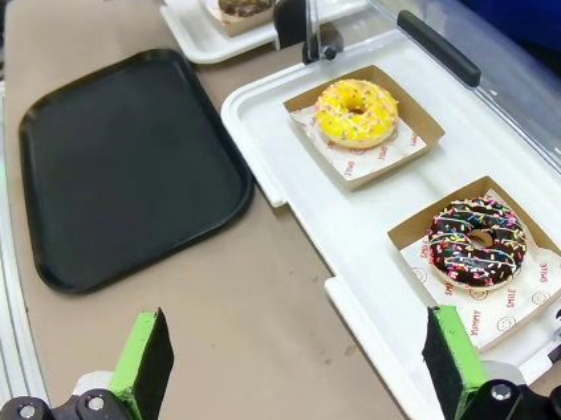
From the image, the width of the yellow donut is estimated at 9.1 centimeters.
